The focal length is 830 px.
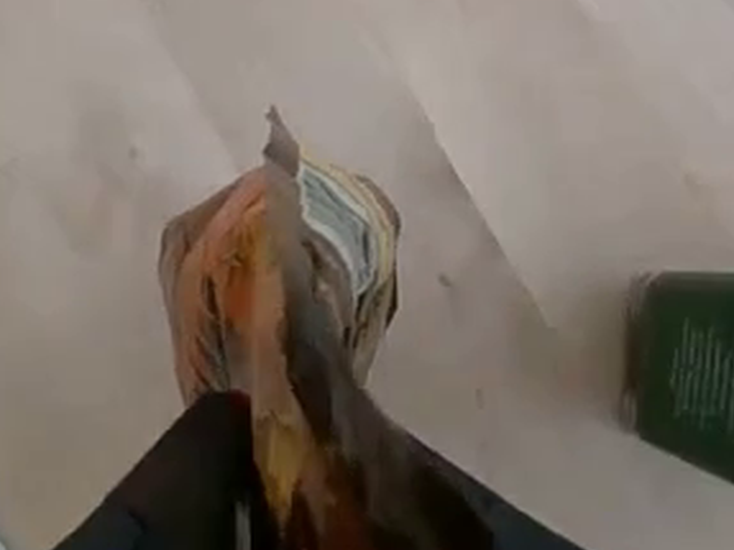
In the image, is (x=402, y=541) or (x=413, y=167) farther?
(x=413, y=167)

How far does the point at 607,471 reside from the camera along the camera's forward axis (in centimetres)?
22.2

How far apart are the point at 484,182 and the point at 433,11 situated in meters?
0.044

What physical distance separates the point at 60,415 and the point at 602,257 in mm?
142

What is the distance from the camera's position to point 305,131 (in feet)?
0.689

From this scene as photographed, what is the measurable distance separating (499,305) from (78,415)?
110mm

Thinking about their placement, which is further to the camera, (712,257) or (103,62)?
(712,257)

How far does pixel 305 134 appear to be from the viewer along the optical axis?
21.0 centimetres

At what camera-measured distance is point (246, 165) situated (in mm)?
208

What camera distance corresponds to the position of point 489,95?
216 mm

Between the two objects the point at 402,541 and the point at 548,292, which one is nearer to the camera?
the point at 402,541

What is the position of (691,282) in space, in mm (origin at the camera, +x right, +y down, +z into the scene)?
(69, 2, 199)

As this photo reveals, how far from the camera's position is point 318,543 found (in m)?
0.081

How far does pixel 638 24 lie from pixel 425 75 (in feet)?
0.172

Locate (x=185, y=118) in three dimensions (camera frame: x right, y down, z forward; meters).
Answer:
(-0.046, -0.040, 0.206)

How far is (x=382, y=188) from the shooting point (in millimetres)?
213

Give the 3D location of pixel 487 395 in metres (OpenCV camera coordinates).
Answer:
(0.029, 0.030, 0.218)

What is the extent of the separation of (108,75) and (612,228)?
0.131 metres

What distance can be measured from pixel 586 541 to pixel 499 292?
66 mm

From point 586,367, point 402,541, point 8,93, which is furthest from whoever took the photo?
point 586,367

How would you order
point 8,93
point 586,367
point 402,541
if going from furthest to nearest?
point 586,367 → point 8,93 → point 402,541

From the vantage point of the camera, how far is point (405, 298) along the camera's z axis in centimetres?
21.4

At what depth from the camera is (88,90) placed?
7.97 inches
